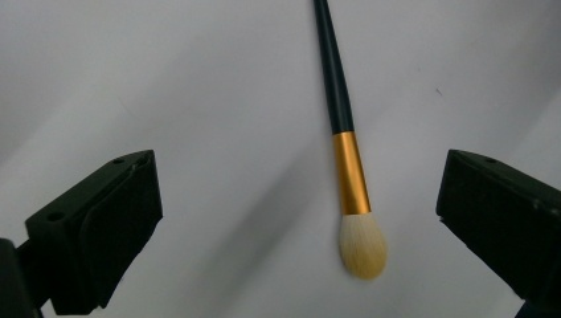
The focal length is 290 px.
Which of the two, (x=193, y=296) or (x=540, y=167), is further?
(x=540, y=167)

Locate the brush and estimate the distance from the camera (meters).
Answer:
(351, 172), 0.160 meters

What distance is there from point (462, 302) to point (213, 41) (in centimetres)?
21.5

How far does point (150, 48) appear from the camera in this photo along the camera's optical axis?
169mm

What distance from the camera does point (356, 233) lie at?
160 millimetres

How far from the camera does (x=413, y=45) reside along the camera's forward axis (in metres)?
0.18

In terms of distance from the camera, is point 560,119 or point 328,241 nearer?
point 328,241

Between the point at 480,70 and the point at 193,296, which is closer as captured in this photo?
the point at 193,296

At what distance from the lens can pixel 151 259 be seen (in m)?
0.16

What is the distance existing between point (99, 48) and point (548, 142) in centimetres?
28.5

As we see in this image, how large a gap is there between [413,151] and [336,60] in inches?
2.87

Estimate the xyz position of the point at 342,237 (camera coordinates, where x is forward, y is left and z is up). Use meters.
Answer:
(0.164, -0.035, -0.045)

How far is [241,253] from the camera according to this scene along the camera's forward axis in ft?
0.53

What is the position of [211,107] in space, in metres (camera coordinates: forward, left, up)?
(0.168, 0.041, 0.030)

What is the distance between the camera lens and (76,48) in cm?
16.5

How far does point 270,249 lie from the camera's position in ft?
0.53

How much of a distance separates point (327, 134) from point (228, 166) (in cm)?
6.2

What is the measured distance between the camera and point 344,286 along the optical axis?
0.537 ft
